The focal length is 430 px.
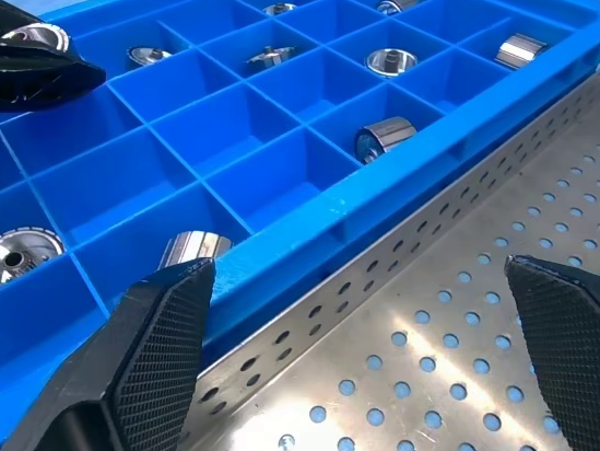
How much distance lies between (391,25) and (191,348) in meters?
0.261

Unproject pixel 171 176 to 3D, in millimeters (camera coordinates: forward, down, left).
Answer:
(226, -25, 67)

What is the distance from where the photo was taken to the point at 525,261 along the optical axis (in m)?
0.094

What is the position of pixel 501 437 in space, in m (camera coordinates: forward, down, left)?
(0.155, 0.077, -0.073)

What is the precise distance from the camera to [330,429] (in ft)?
0.520

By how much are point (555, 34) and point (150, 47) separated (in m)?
0.251

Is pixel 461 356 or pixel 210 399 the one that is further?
pixel 461 356

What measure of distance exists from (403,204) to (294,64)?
0.120m

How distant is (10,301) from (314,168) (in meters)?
0.140

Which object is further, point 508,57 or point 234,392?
point 508,57

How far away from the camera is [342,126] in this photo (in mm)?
224

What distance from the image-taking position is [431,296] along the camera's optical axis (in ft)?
0.633

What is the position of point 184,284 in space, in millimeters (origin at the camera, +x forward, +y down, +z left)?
(84, 11, 22)

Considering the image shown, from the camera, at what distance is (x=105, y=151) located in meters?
0.204

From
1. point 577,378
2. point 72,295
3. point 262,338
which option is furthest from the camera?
point 72,295

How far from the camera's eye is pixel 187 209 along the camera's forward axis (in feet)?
0.619

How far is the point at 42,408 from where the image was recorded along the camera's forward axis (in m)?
0.056

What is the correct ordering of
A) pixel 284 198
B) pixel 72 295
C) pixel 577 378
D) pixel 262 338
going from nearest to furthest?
pixel 577 378 < pixel 262 338 < pixel 72 295 < pixel 284 198

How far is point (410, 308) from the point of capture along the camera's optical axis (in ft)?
0.621

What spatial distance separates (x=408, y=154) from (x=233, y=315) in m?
0.089

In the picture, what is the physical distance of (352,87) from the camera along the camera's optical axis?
255 mm

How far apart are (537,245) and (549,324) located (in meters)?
0.143
